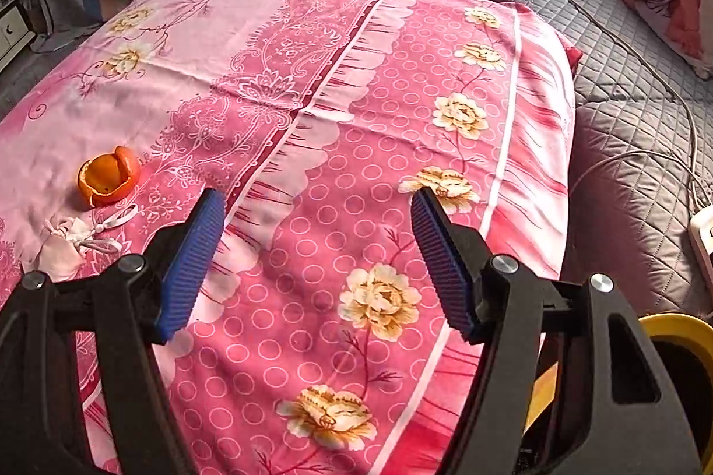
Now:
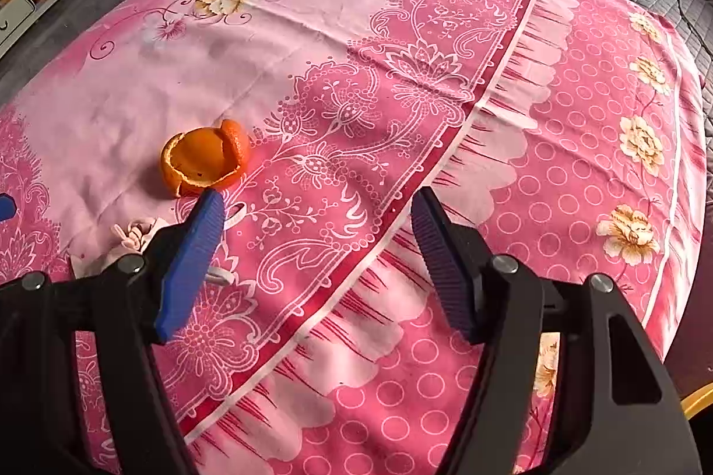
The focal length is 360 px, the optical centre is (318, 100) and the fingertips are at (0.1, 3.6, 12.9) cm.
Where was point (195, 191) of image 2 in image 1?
[104, 201]
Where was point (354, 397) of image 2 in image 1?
[207, 329]
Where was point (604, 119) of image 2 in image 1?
[417, 102]
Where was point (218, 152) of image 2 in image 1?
[115, 170]
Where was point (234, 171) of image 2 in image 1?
[126, 182]
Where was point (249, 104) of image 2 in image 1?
[140, 137]
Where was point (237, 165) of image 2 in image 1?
[128, 177]
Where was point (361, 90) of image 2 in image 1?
[216, 114]
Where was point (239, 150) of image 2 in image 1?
[128, 166]
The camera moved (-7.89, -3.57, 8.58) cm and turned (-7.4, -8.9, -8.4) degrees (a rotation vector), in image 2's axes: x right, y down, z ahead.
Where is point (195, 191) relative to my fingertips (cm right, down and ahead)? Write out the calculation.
Match in image 1: (104, 201)
Lens distortion: too large to triangulate
Estimated depth ≈ 23.4 cm
Right of the camera ≈ -8.6 cm
Down from the camera ≈ 6.4 cm
From the fingertips = (right, down, depth) - fingertips = (-8.6, 6.4, 23.4) - (0.1, 3.6, 12.9) = (-8.7, 2.8, 10.5) cm
Between the fingers? no
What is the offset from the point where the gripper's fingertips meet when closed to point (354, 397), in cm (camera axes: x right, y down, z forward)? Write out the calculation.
Match in image 1: (207, 329)
Lens distortion: too large to triangulate
Estimated depth ≈ 13.4 cm
Right of the camera ≈ 1.8 cm
Down from the camera ≈ 15.0 cm
From the fingertips = (right, down, depth) - fingertips = (1.8, 15.0, 13.4) - (0.1, 3.6, 12.9) = (1.7, 11.4, 0.5) cm
Between the fingers? no
